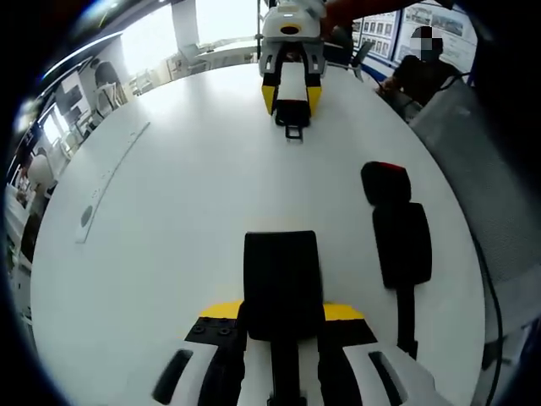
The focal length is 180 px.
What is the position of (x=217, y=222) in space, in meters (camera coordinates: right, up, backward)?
(-0.060, -0.005, -0.167)

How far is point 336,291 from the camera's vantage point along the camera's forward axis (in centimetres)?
13.4

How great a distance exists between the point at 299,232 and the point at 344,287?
64 mm

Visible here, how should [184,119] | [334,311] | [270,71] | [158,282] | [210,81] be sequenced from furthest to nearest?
[210,81]
[184,119]
[270,71]
[158,282]
[334,311]

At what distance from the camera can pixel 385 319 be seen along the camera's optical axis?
0.12 meters

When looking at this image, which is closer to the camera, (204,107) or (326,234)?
(326,234)

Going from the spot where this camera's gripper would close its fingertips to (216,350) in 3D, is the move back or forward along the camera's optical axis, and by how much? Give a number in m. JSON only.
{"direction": "back", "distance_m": 0.061}

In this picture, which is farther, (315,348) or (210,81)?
(210,81)

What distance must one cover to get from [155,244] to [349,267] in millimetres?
192

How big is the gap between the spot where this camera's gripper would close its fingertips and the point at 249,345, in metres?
0.05

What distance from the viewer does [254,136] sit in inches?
9.20

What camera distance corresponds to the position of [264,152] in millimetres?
215

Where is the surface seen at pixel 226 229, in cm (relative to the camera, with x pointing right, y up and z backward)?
(-4.9, -1.2, -16.3)

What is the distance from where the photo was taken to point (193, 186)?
190 millimetres

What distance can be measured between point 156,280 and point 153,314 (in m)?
0.03

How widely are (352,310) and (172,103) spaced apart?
543mm

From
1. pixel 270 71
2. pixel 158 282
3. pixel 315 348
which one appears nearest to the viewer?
pixel 315 348

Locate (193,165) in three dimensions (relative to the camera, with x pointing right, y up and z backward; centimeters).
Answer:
(-11.3, 6.7, -20.9)

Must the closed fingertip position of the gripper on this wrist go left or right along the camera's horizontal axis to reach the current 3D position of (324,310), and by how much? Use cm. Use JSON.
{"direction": "right", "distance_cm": 2.2}

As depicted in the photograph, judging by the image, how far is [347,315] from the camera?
83 mm

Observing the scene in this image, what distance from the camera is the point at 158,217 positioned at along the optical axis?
17.0 cm

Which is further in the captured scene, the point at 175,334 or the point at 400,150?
the point at 400,150

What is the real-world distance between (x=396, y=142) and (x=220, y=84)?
46.2 cm

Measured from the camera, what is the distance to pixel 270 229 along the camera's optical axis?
16.2cm

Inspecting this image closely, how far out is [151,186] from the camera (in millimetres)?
194

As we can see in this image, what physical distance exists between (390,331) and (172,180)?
28.9 cm

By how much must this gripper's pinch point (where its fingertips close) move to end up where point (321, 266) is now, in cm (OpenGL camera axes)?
(3.2, 1.7, -2.9)
